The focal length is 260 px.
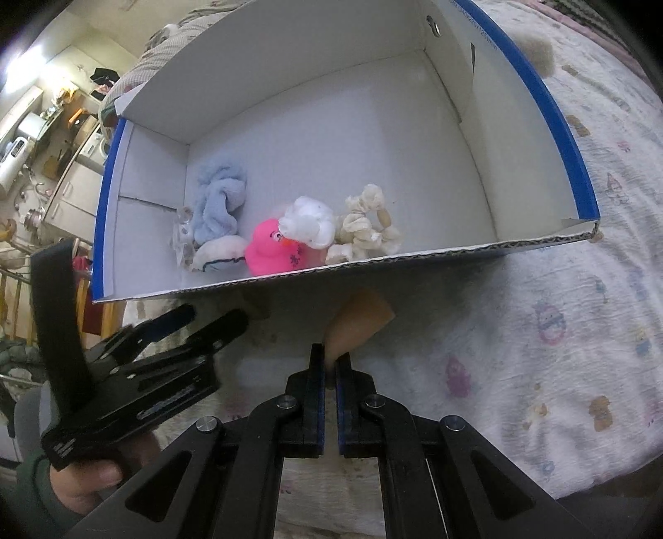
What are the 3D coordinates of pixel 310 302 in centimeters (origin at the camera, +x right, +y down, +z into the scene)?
(-1.5, 1.1, 19.4)

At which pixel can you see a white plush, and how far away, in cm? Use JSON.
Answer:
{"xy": [308, 222], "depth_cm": 16.3}

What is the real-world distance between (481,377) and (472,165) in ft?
0.496

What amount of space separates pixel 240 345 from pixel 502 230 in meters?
0.225

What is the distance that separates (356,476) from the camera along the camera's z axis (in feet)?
0.465

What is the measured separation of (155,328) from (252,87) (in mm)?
264

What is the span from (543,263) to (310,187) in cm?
19.3

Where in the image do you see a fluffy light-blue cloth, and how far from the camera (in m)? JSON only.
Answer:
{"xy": [219, 199], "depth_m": 0.199}

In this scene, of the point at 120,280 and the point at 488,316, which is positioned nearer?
the point at 488,316

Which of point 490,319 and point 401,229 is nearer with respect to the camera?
point 490,319

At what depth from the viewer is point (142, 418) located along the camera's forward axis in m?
0.088

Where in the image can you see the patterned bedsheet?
(560,353)

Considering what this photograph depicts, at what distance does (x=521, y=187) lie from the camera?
9.3 cm

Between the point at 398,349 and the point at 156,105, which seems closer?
the point at 398,349

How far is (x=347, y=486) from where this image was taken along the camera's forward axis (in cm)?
14.1

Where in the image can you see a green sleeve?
(33, 495)

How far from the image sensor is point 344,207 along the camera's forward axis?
0.637 feet

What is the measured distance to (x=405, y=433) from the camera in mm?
62

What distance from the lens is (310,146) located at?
0.678 feet

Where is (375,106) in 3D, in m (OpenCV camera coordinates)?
(0.041, -0.161, 0.182)

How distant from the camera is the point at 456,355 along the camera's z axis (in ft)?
0.468

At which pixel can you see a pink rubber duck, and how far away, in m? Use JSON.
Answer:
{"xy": [269, 249], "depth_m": 0.175}
